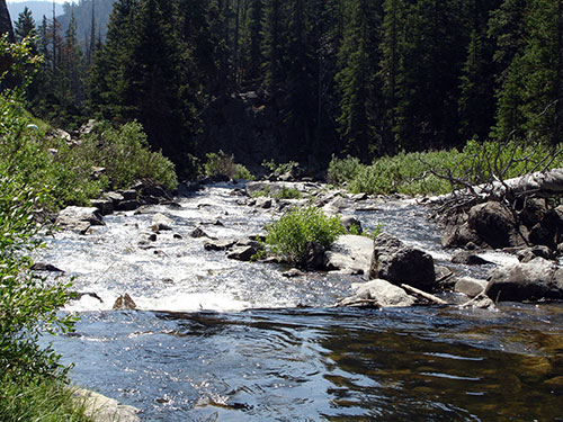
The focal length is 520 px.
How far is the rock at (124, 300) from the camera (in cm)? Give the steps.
Opposite edges: (112, 305), (136, 305)
True size ~ 31.6 cm
Size in pixels = 136 - 112 = 24 px
Distance from the camera = focal length * true size / size in pixels = 520 * 31.6 / 24 = 684.7 cm
